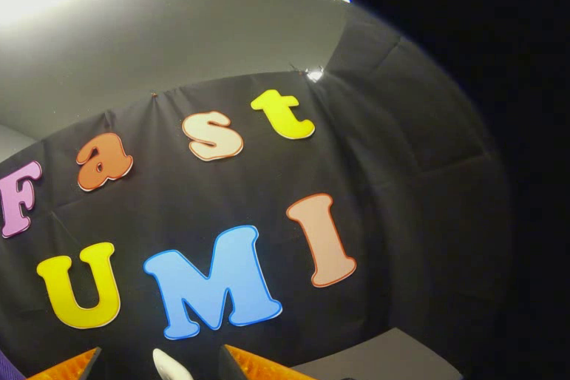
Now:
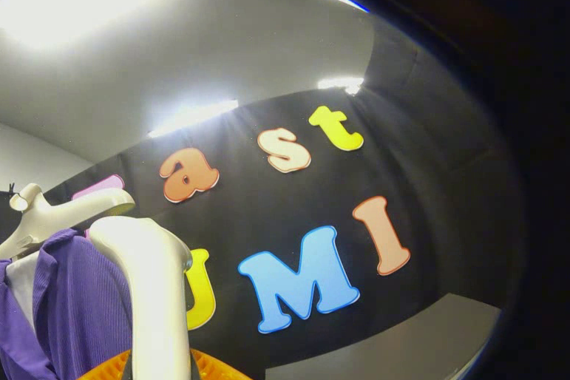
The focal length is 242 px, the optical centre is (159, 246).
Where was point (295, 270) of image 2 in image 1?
[205, 273]
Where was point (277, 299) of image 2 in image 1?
[184, 304]
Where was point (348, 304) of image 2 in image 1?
[267, 319]
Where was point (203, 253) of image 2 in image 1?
[108, 248]
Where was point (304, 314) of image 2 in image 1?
[214, 324]
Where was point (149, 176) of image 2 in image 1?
[67, 162]
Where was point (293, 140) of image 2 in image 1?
[226, 124]
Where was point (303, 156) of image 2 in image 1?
[234, 143]
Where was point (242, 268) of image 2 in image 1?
[147, 267]
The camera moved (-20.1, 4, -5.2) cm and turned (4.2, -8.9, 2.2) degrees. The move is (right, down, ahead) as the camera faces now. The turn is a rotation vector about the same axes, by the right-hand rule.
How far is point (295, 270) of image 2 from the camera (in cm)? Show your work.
Same point in image 1: (205, 273)
Lens distortion: too large to triangulate
Depth by eye ≈ 68.4 cm
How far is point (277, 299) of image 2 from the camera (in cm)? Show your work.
Same point in image 1: (184, 304)
Lens distortion: too large to triangulate
Depth by eye ≈ 69.4 cm
